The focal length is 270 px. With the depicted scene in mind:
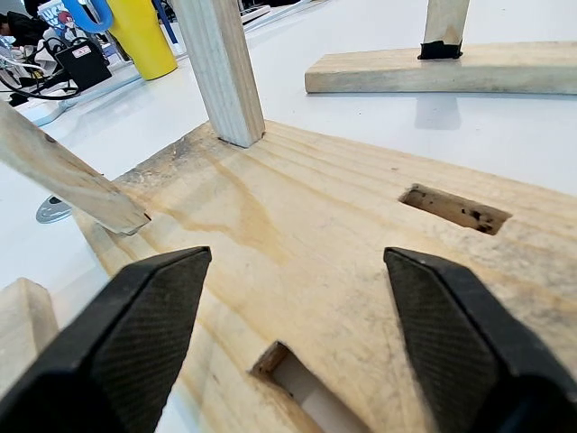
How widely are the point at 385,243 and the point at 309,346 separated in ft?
0.17

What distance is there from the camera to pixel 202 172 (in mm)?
187

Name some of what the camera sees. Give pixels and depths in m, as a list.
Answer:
- leg [219, 68]: 0.174 m

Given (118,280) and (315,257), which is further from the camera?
(315,257)

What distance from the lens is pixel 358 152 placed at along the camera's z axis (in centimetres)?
15.9

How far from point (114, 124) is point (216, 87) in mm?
256

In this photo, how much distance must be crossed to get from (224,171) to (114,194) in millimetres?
64

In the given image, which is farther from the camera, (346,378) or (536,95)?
(536,95)

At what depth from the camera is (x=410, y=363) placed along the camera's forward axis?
0.08m

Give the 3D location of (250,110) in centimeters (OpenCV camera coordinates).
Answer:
(-3.0, -8.6, 18.8)

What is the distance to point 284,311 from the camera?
0.10 metres

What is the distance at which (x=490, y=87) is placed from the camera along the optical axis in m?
0.19

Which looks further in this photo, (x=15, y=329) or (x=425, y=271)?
(x=15, y=329)

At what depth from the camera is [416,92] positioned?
220mm

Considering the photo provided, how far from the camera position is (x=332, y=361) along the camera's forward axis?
0.284 feet

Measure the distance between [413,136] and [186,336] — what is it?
178mm

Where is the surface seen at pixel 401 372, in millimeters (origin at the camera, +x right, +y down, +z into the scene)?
(31, 39, 78)

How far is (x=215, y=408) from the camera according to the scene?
86 millimetres
